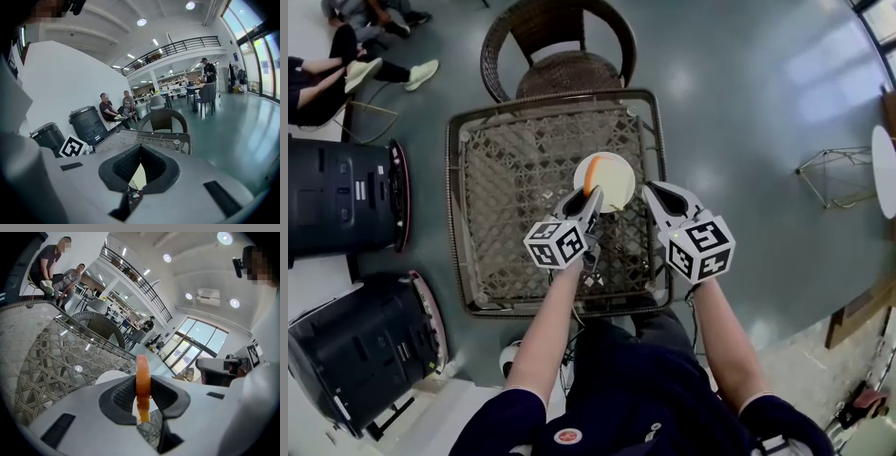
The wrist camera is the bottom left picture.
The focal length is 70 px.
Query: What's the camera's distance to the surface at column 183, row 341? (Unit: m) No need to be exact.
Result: 4.4 m.
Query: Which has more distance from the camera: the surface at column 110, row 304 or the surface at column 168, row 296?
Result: The surface at column 168, row 296.
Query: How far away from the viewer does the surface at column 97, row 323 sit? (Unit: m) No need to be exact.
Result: 0.6 m.
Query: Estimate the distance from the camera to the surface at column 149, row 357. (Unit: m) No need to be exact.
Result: 3.8 m.
